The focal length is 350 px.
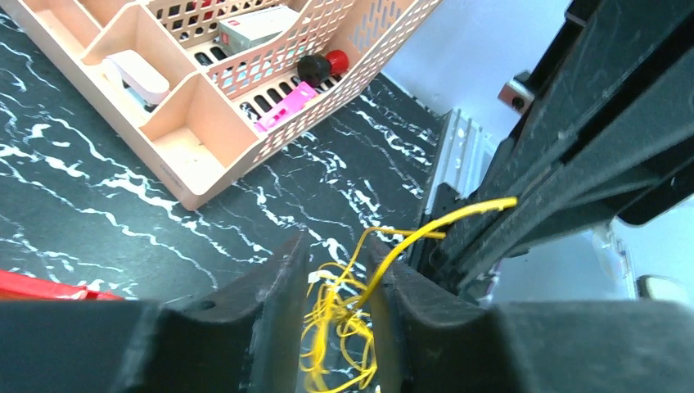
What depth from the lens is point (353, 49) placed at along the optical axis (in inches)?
20.03

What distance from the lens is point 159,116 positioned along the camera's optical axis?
326 millimetres

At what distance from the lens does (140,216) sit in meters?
0.33

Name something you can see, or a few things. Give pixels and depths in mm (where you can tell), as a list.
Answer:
- cables [335,327]
- basket [188,139]: 376 mm

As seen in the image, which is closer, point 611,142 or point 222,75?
point 611,142

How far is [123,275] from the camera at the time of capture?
301 mm

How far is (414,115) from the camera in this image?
604 millimetres

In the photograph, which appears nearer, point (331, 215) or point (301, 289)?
point (301, 289)

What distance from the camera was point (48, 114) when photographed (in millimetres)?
319

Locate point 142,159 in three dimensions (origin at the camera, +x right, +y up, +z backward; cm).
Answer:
(-19.1, 3.9, -34.0)

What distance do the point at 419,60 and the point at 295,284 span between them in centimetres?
60.4

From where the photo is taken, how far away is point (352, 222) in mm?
449

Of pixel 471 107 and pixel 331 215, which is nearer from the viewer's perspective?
pixel 331 215

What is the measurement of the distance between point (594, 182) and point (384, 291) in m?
0.07

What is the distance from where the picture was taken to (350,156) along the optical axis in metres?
0.49

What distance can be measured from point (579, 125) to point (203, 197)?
311 mm

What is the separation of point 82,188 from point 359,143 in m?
0.33

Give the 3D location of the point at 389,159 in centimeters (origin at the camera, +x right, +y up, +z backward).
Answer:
(7.2, 6.1, -52.8)
